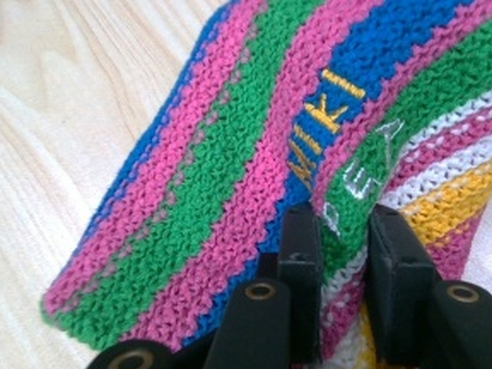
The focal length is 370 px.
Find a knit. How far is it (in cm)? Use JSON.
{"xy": [349, 105], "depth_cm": 8.5}
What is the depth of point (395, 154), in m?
0.089
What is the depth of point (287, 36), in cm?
9.4
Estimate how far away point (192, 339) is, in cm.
9.4
